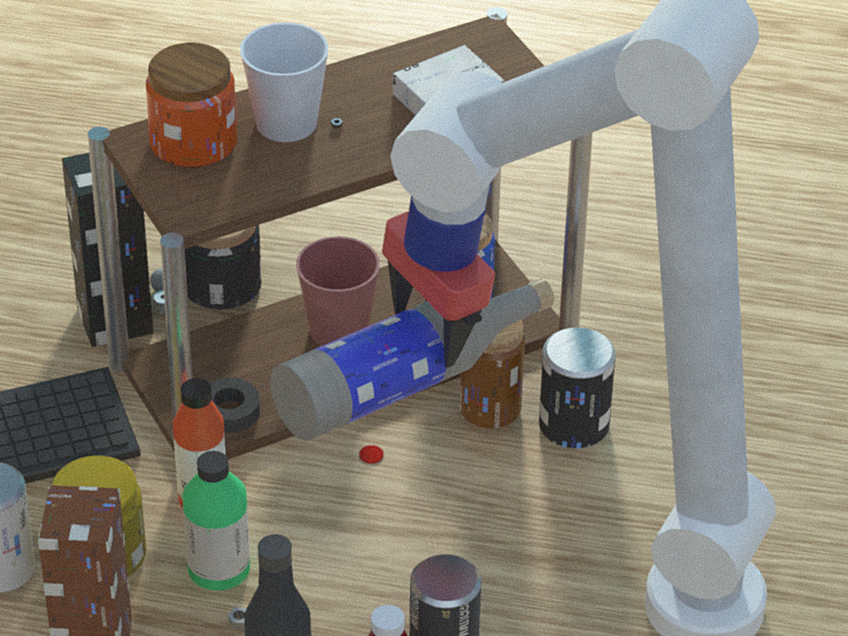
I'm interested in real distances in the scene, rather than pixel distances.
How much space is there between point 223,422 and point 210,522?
4.90 inches

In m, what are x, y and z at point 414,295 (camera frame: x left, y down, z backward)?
(0.010, -0.025, -2.880)

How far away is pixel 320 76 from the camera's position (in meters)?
2.556

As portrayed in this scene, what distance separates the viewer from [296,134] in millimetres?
2591

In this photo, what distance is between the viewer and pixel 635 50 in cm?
211.9

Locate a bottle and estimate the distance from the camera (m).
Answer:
[216,525], 2.520 m

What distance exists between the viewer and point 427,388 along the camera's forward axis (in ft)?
9.167

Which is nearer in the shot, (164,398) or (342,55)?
(164,398)

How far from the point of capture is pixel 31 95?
10.360 ft

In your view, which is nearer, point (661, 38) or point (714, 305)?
point (661, 38)

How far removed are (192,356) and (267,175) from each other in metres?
0.319

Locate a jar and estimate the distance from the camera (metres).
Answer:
(495, 381), 2.698 metres

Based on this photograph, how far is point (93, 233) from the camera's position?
2.732m

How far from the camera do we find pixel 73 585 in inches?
95.06

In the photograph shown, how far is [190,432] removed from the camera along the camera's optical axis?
2580mm

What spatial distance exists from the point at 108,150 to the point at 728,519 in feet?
2.301

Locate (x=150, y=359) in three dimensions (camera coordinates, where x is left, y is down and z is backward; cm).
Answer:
(29.0, 4.4, -280.0)

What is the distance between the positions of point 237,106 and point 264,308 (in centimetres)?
30.2

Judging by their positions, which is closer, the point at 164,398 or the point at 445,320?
the point at 445,320
